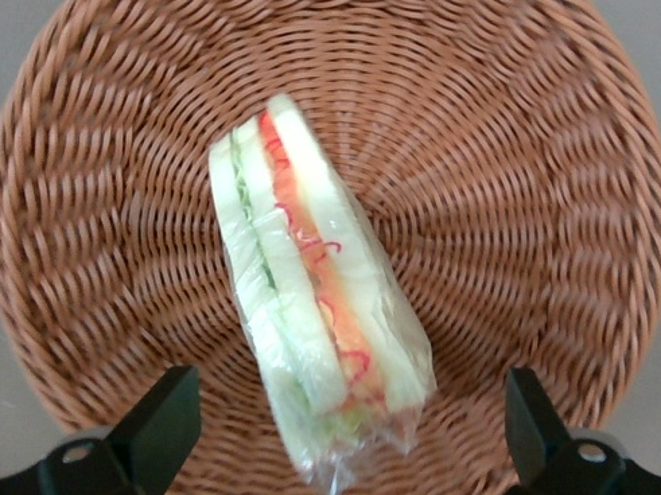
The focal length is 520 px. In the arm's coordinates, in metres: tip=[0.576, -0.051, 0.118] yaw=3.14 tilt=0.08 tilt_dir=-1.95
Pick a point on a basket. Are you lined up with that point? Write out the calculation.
Basket: at (525, 121)
Where the gripper would land: (357, 369)
Error right in the image ≈ 0.083 m
Error up in the image ≈ 0.085 m
Image right, in the arm's axes = (cos(yaw), sin(yaw)) = (cos(3.14), sin(3.14)) = (-1.000, 0.002)
Image up, in the arm's axes = (-sin(yaw), cos(yaw)) = (-0.002, -1.000)
Move = error right × image right + error up × image up = 0.083 × (-1.000, 0.002) + 0.085 × (-0.002, -1.000) = (-0.083, -0.085) m
Target = tip + move = (0.576, -0.051) + (-0.083, -0.085) = (0.493, -0.136) m
Length of the move = √((-0.083)² + (-0.085)²) = 0.119 m
Lined up (within 0.02 m)? 0.119 ≥ 0.02, so no
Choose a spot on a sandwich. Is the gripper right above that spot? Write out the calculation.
Sandwich: at (315, 310)
Where the gripper would land: (357, 369)
Error right in the image ≈ -0.014 m
Error up in the image ≈ 0.017 m
Image right, in the arm's axes = (cos(yaw), sin(yaw)) = (cos(3.14), sin(3.14)) = (-1.000, 0.002)
Image up, in the arm's axes = (-sin(yaw), cos(yaw)) = (-0.002, -1.000)
Move = error right × image right + error up × image up = -0.014 × (-1.000, 0.002) + 0.017 × (-0.002, -1.000) = (0.014, -0.017) m
Target = tip + move = (0.576, -0.051) + (0.014, -0.017) = (0.590, -0.068) m
Length of the move = √(0.014² + (-0.017)²) = 0.022 m
Lined up (within 0.02 m)? 0.022 ≥ 0.02, so no
